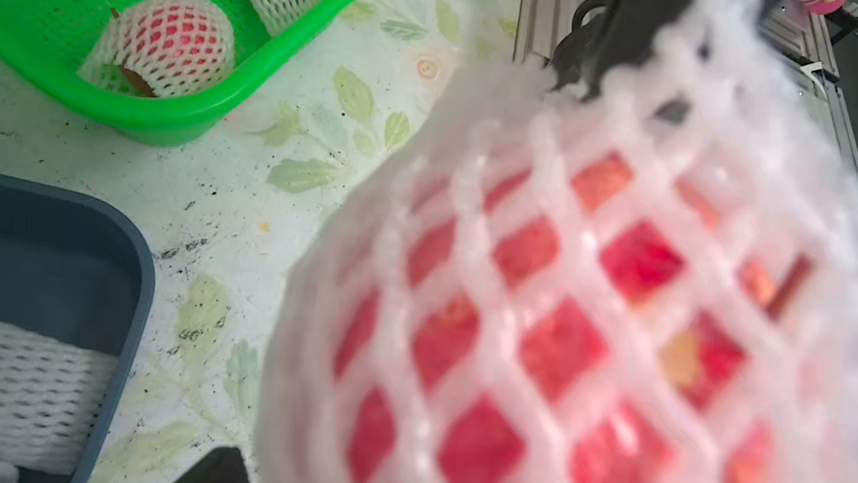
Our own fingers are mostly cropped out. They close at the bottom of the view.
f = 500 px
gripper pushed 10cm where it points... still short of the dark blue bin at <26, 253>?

Yes

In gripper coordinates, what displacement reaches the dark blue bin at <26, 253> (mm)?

270 to the left / 71 down / 181 forward

